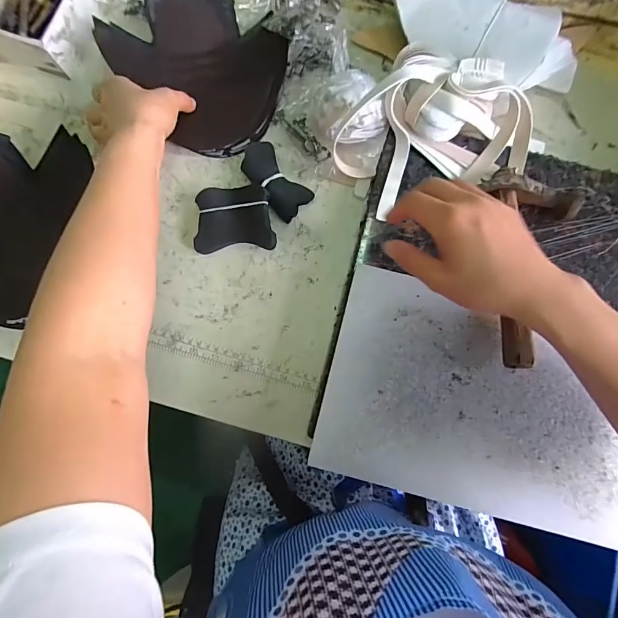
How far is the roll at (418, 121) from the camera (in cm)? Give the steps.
Endpoints: (334, 136), (532, 135)
Physical size ≈ 20.9 cm
Size in pixels = √((532 - 334)² + (136 - 135)²) = 198 px
Focal length ≈ 380 px
Distance = focal length · physical size / size in pixels = 380 · 20.9 / 198 = 40.1 cm
